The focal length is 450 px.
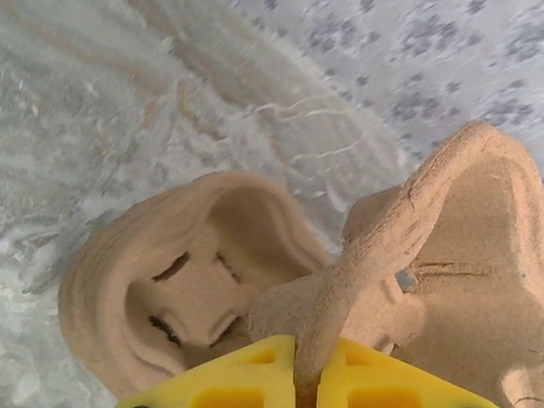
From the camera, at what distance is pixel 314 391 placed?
7.2cm

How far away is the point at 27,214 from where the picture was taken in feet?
0.875

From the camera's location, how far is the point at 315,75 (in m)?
0.442

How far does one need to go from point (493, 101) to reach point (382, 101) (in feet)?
0.352

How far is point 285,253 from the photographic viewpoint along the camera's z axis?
211 millimetres

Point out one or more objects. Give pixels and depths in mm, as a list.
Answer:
- cup tray (190,284): 208 mm

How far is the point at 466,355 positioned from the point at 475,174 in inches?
2.53

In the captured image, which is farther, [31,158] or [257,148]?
[257,148]

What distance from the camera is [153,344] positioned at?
17.9 centimetres

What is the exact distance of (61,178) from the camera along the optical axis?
0.282 metres

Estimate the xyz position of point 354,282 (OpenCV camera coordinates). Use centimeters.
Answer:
(1.5, 1.4, 7.9)

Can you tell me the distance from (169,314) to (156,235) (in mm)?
53

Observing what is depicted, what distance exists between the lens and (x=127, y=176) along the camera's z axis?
0.305 metres

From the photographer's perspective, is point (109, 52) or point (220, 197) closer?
point (220, 197)

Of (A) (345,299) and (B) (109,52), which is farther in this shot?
(B) (109,52)

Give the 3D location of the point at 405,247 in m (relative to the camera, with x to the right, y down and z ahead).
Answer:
(0.026, 0.009, 0.088)

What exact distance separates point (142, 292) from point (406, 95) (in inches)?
13.69

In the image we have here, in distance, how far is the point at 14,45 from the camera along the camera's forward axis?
287 mm
